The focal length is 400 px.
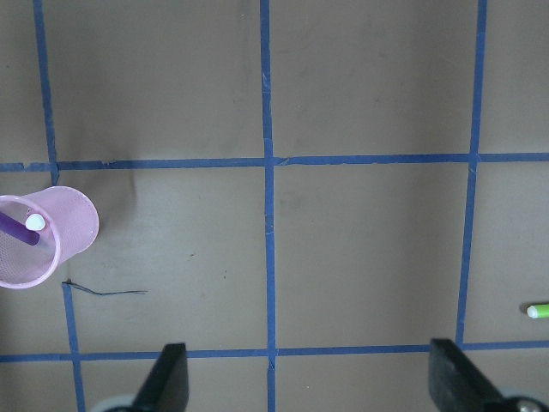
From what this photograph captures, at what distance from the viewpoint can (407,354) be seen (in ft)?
1.664

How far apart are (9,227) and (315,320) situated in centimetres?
34.6

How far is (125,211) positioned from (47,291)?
0.142m

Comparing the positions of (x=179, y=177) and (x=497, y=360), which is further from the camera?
(x=497, y=360)

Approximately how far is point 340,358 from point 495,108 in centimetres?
35.1

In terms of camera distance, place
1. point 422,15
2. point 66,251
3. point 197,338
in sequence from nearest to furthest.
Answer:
point 66,251, point 422,15, point 197,338

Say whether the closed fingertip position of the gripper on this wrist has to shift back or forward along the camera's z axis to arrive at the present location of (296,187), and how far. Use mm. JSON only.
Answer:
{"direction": "forward", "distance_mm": 304}

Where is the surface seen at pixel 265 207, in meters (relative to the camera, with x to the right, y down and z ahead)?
(-0.013, 0.001, 0.468)

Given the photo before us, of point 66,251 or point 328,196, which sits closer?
point 66,251

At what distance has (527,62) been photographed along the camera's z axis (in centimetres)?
44.2

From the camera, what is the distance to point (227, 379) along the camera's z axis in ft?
1.671

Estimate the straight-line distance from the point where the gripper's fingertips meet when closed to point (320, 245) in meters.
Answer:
0.321

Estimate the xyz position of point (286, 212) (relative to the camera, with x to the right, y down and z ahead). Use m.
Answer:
(0.013, 0.007, 0.470)

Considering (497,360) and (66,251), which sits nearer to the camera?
(66,251)

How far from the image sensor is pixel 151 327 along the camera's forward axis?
0.494 metres

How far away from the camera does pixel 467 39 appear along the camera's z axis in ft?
1.433

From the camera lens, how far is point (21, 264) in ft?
1.367

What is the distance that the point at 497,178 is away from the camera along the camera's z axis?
46.7 cm

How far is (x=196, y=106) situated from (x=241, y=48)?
0.260ft

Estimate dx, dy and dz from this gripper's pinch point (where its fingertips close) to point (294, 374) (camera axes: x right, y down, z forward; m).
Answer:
(0.012, 0.158, 0.349)

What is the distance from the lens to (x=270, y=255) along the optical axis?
1.572ft

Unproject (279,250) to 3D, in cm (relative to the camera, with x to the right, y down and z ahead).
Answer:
(0.4, 5.3, 47.8)

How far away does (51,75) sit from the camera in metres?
0.436

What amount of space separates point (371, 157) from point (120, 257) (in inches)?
12.56

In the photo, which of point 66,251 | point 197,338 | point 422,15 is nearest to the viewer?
point 66,251

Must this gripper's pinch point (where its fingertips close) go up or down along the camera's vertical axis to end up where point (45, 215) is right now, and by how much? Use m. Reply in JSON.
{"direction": "up", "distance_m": 0.049}

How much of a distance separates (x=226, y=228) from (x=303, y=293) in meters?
0.124
